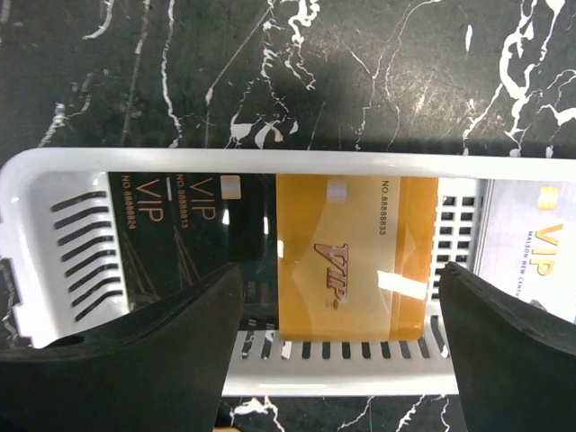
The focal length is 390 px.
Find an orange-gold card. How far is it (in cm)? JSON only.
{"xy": [356, 220], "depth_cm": 17.6}
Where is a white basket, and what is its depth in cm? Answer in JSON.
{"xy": [54, 231], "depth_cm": 15.8}
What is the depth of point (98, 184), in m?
0.177
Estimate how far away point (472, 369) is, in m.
0.111
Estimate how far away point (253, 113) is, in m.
0.175
